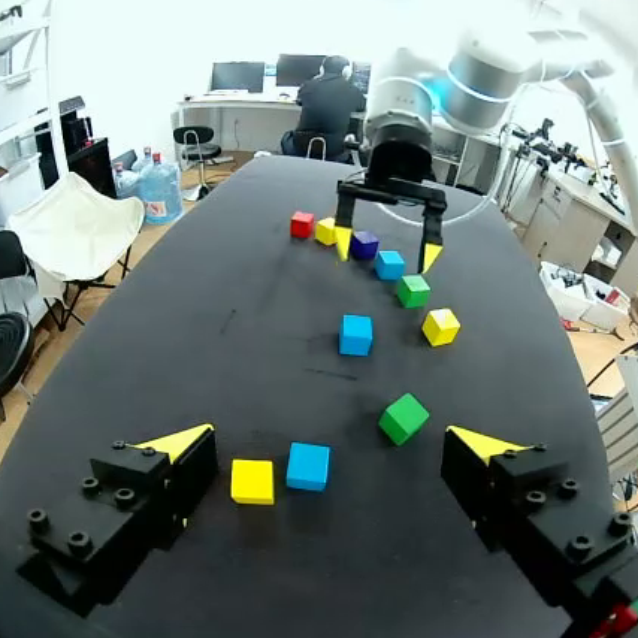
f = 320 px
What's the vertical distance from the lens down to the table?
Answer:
26.3 cm
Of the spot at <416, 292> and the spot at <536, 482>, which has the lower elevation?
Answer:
The spot at <416, 292>
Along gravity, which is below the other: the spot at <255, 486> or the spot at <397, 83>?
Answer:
The spot at <255, 486>
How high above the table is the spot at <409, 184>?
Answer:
14.4 cm
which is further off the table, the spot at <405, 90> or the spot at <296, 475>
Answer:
The spot at <405, 90>
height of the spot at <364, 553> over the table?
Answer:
0.0 cm
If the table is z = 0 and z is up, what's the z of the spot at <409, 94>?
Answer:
24.9 cm
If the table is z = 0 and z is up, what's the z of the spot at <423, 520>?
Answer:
0.0 cm
